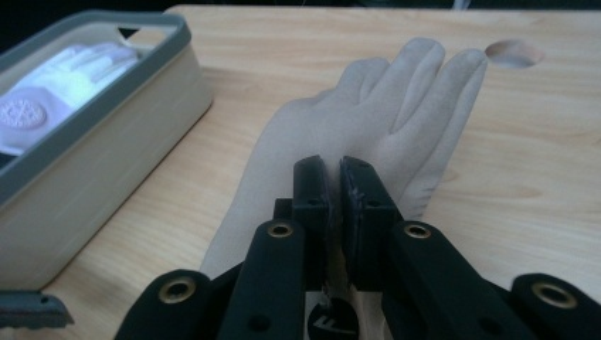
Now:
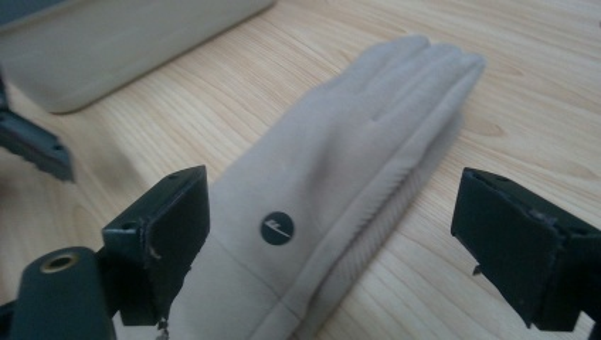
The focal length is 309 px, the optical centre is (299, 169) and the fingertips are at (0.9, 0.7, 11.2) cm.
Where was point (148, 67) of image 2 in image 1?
[113, 209]
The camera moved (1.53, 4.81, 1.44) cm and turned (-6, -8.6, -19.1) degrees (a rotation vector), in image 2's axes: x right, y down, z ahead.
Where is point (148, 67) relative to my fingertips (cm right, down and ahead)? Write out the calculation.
Same point in image 1: (113, 209)
Lens distortion: small
With the camera's turn undone = (113, 209) rotated by (6, 8.6, 19.1) degrees = (173, 124)
Parallax in y = 124 - 67 = 57 px
Pixels from centre = 124 - 169 = -45 px
Depth = (focal length * move down - pixels from centre * move ahead) / parallax = (309 * 4.81 - (-45) * 1.44) / 57 = (1486.29 - (-64.8)) / 57 = 1551.09 / 57 = 27.2 cm
Right of the camera: about -13.5 cm
Down from the camera: about -9.1 cm
From the fingertips = (right, down, depth) - fingertips = (-13.5, -9.1, 27.2) - (0.9, 0.7, 11.2) = (-14.4, -9.8, 16.0) cm
Would closing now pinch that exact spot? no
